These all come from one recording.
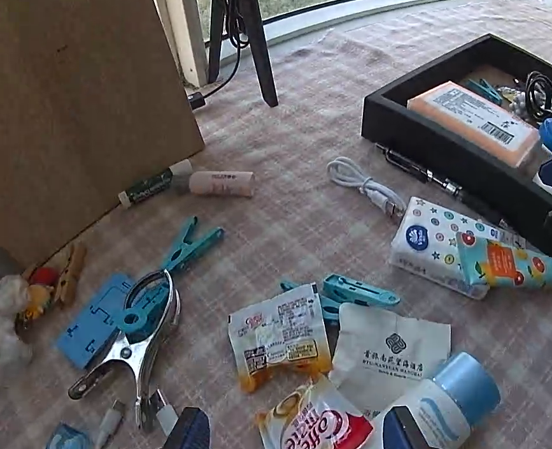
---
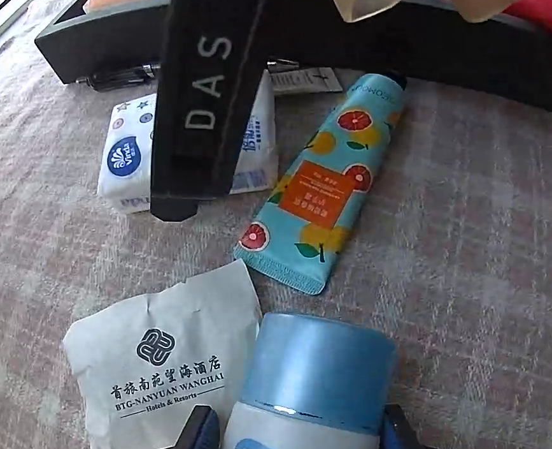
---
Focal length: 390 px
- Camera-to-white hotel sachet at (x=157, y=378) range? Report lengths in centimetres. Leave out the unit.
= 11.6
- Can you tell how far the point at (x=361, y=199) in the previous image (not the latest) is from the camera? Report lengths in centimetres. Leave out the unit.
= 31.5
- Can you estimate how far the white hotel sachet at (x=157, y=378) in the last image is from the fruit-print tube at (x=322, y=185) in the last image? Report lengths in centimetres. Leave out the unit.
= 9.2
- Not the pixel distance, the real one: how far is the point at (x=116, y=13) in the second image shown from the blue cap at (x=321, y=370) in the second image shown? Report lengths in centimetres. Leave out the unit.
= 21.1
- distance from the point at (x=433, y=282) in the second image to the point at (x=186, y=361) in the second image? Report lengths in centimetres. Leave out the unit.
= 9.2
